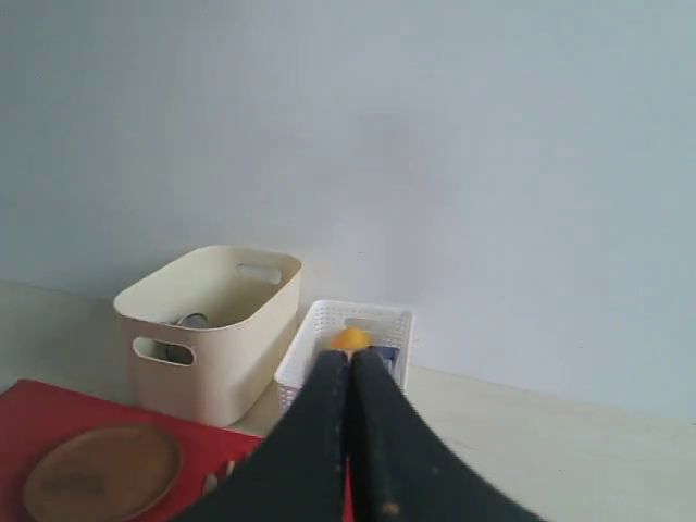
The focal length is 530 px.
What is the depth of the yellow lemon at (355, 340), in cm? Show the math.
Actual size ≈ 5.4 cm
Edge pixels: (332, 340), (370, 340)
Size in the image = 370 - 332 = 38 px
Distance = focal length * actual size / size in the image = 530 * 5.4 / 38 = 75.3 cm
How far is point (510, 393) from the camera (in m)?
0.74
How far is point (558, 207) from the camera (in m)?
0.65
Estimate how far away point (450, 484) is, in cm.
6.9
